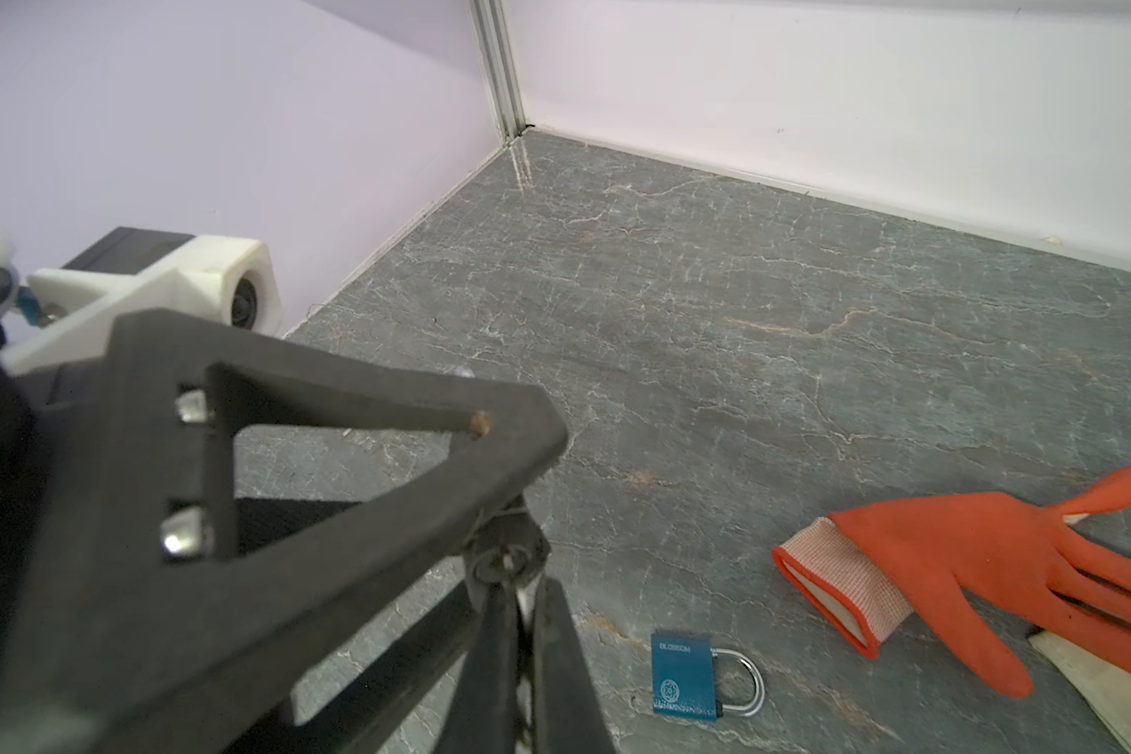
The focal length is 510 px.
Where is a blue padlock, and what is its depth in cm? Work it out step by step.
Pixel: (684, 685)
Edge pixels: (651, 674), (763, 682)
Span in the image = sqrt((763 - 651)^2 + (682 - 674)^2) = 112 px
Real span: about 6.3 cm
Distance from the camera = focal length * real span / span in the image = 510 * 6.3 / 112 = 28.7 cm
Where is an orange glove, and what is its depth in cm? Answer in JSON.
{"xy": [1000, 547], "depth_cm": 28.5}
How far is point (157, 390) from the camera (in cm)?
7.8
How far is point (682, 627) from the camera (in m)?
0.322
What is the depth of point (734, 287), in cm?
48.9
